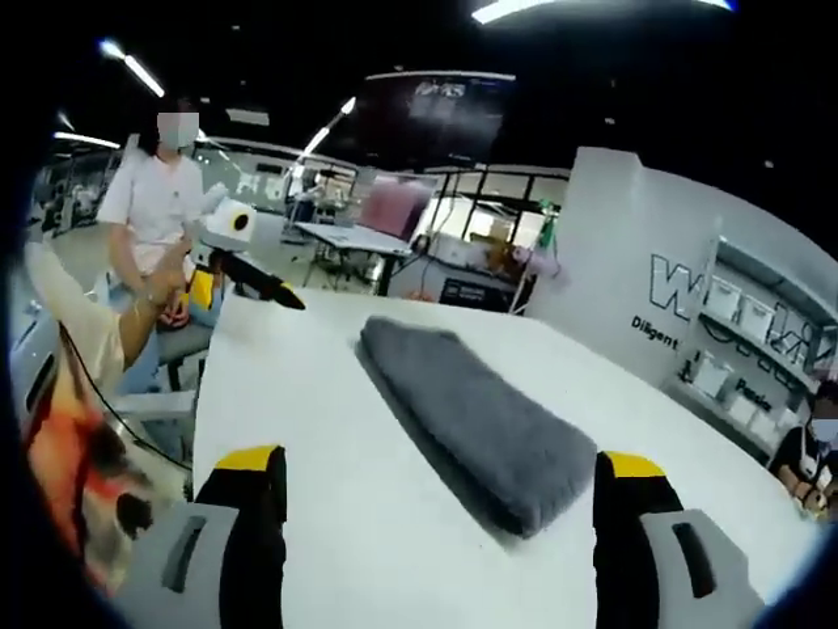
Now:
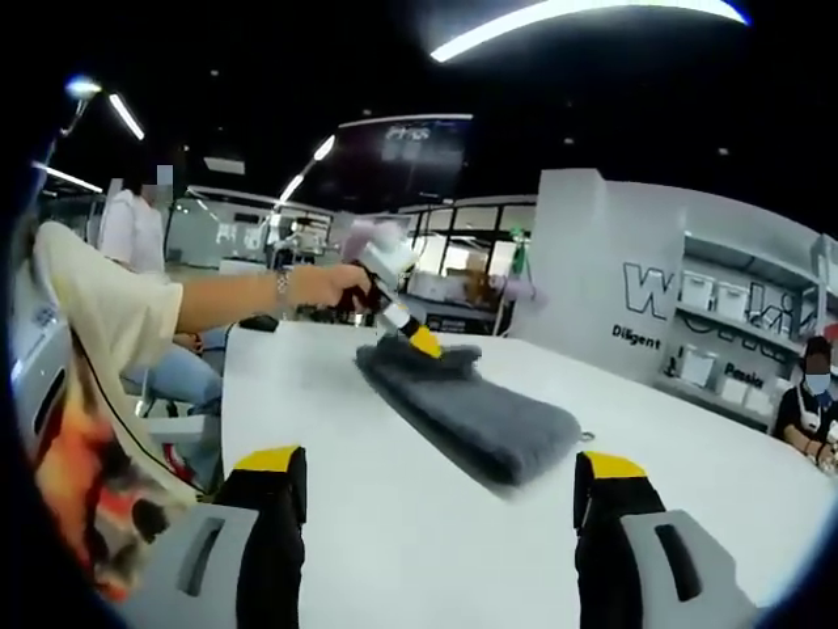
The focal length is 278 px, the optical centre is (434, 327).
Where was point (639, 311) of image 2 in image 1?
[662, 306]
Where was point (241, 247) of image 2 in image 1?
[262, 197]
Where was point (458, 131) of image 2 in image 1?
[497, 92]
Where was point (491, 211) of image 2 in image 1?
[522, 180]
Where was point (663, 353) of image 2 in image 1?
[679, 354]
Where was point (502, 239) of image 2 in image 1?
[530, 209]
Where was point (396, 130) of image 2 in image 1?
[427, 85]
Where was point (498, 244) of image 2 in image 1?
[525, 214]
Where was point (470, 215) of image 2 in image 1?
[500, 181]
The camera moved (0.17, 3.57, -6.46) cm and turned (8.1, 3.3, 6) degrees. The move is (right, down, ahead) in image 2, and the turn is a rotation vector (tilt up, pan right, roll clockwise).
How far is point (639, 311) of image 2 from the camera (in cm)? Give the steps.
Same point in image 1: (662, 306)
Lens distortion: too large to triangulate
Depth by eye ≈ 208.8 cm
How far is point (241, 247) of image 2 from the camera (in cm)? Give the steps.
Same point in image 1: (262, 197)
Lens distortion: too large to triangulate
Depth by eye ≈ 477.1 cm
